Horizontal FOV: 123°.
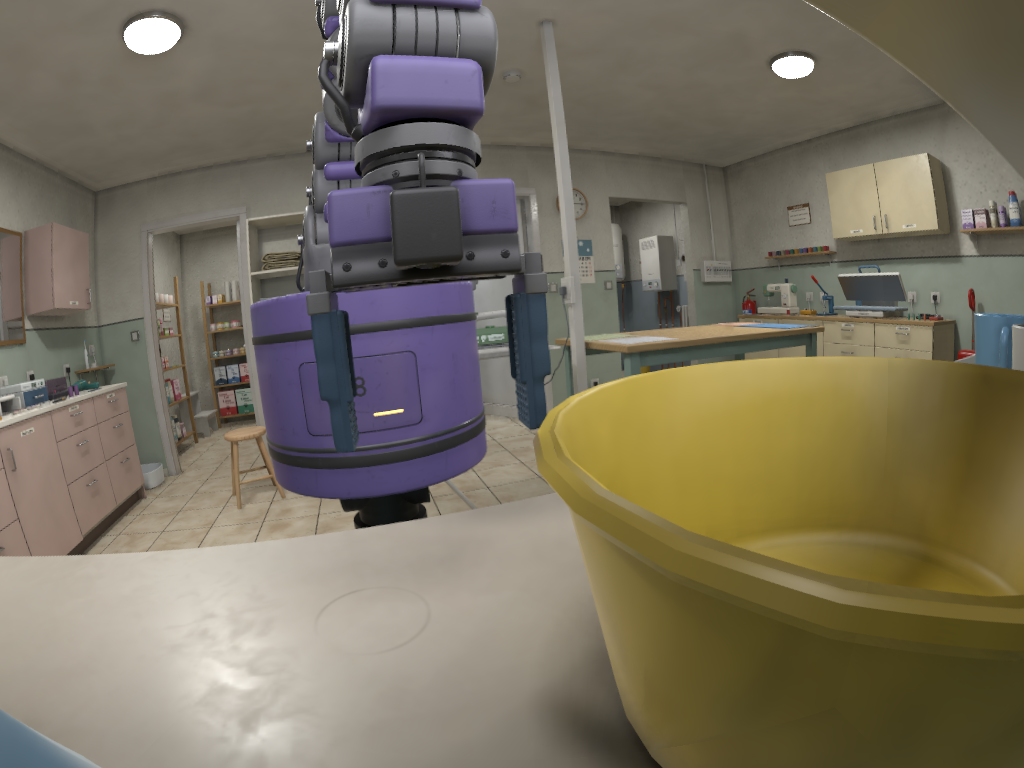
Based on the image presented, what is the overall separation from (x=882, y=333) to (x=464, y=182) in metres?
3.66

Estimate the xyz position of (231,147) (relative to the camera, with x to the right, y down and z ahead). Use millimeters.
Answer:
(-2093, -1765, 2841)

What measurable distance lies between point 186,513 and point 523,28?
343.3 cm

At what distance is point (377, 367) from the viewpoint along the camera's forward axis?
0.55 metres

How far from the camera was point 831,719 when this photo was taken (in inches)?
2.51

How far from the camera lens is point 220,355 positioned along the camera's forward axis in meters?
5.01

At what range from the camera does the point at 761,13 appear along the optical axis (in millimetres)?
1651

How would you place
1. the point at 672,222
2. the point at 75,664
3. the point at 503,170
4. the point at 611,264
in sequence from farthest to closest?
the point at 672,222, the point at 611,264, the point at 503,170, the point at 75,664

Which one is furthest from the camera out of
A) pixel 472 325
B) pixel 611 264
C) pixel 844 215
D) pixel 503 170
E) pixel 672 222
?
pixel 672 222

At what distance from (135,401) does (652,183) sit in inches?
201.89

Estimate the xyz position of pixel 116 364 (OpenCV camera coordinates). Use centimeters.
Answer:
(-326.5, -16.1, 300.4)

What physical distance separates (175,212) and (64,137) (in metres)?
1.29

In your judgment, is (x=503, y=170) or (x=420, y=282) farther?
(x=503, y=170)

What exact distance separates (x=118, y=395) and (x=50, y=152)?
177.7cm

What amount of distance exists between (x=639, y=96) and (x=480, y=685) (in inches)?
139.13

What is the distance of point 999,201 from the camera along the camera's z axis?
187.1 centimetres

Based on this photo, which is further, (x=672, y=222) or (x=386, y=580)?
(x=672, y=222)

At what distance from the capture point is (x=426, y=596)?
0.28m

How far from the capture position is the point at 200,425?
4.60m

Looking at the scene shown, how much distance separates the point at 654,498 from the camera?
0.27 meters

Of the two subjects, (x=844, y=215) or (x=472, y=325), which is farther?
(x=844, y=215)

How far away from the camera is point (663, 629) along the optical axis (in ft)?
0.33

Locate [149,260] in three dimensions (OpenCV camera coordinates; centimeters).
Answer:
(-293.6, -100.0, 301.0)
